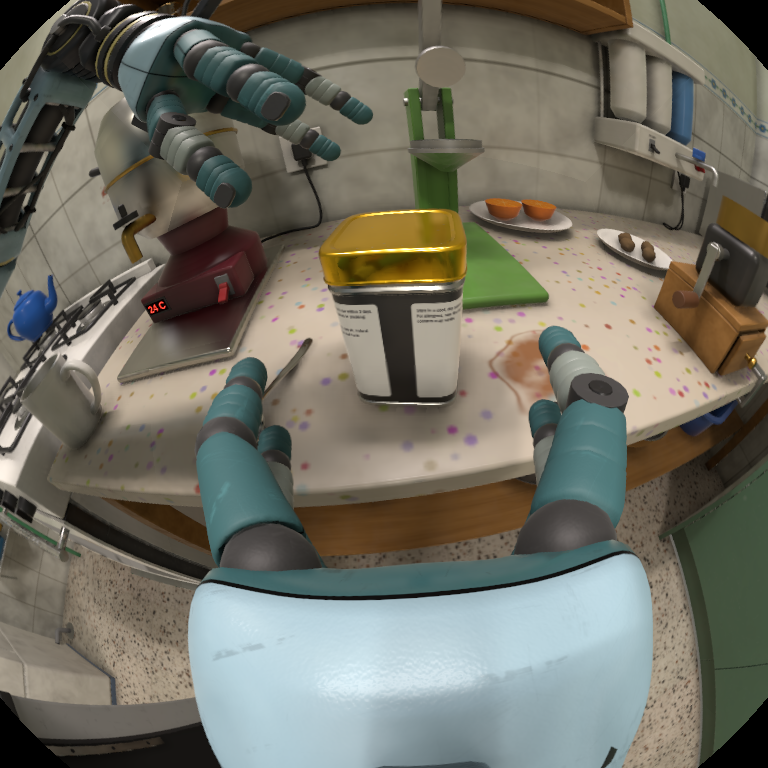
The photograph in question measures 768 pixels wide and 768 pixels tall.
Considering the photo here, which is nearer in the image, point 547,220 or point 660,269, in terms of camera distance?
point 660,269

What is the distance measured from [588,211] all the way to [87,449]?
106.8 centimetres

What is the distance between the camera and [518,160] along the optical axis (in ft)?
1.569

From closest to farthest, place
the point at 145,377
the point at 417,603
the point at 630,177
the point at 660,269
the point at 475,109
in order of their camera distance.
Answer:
the point at 417,603 < the point at 145,377 < the point at 660,269 < the point at 475,109 < the point at 630,177

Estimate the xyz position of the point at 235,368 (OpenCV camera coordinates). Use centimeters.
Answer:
(-6.0, -0.6, 11.1)

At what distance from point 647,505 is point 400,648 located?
1.374m

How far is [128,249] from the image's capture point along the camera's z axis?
0.695 feet

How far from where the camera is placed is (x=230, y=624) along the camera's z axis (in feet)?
0.084

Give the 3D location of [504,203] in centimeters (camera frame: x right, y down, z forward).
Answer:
(21.5, -32.2, 43.5)

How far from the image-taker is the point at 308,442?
0.662 feet

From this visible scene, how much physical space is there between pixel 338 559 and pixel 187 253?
96.6 centimetres

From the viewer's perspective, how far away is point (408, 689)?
18 mm

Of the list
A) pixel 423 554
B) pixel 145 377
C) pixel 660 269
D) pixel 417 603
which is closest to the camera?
pixel 417 603

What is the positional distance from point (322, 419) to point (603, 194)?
0.851m

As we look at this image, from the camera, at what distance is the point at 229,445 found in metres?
0.065

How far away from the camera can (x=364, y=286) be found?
0.476 feet

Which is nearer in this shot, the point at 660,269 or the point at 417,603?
the point at 417,603

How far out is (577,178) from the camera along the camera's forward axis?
1.613 feet

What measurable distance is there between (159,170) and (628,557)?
42.3 cm

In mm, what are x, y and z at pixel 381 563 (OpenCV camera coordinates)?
(-8, 592, 865)

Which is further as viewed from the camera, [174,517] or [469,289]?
[174,517]

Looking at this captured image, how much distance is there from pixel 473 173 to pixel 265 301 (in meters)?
0.510

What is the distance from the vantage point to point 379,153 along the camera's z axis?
0.473 metres
